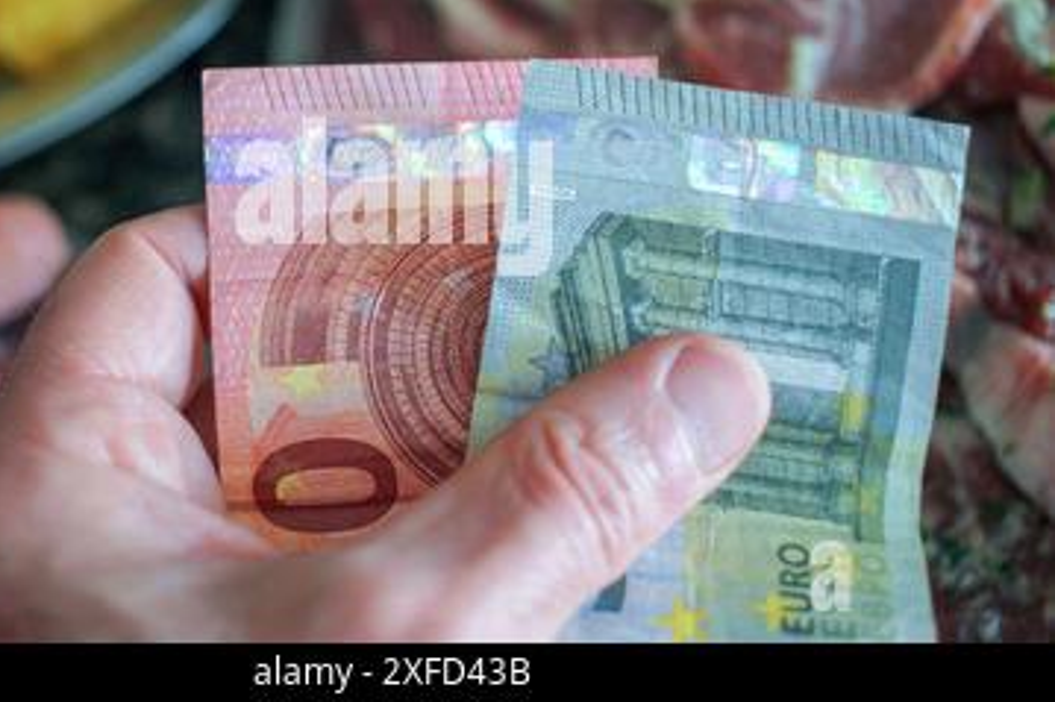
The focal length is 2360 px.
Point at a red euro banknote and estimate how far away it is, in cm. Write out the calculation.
Location: (351, 283)
Endpoints: (304, 547), (386, 66)
Span in the image = sqrt((386 - 304)^2 + (547 - 66)^2) = 488 px
True span ≈ 7.1 cm
Depth = focal length * true span / span in the image = 2360 * 7.1 / 488 = 34.3 cm
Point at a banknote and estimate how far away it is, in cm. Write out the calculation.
Location: (771, 286)
Endpoints: (659, 80), (841, 638)
Span in the image = sqrt((841 - 659)^2 + (638 - 80)^2) = 587 px
True span ≈ 8.3 cm
Depth = focal length * true span / span in the image = 2360 * 8.3 / 587 = 33.4 cm
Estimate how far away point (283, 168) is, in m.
0.34
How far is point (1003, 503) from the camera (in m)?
0.39
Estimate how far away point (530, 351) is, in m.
0.33
